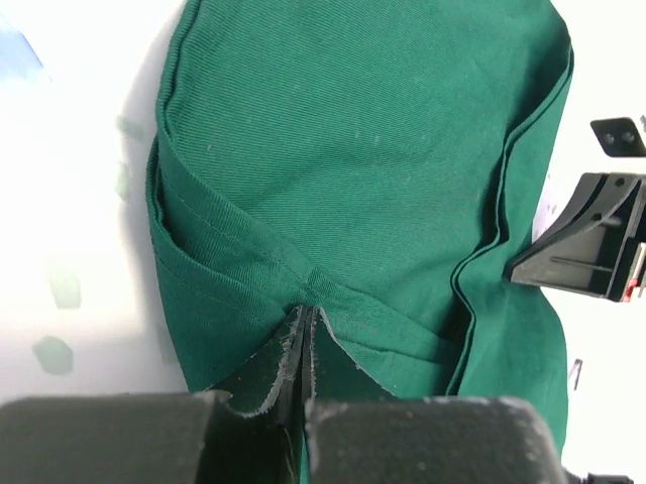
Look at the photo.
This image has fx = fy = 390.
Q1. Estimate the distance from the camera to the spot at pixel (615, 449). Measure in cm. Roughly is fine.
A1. Maybe 85 cm.

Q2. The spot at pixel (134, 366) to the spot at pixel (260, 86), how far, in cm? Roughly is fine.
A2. Best guess: 9 cm.

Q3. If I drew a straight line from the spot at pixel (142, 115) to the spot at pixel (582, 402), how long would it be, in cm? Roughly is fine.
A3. Looks like 103 cm.

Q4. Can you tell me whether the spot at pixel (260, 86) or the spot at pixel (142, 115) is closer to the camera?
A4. the spot at pixel (142, 115)

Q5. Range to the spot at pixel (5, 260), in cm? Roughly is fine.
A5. Somewhere near 8 cm.

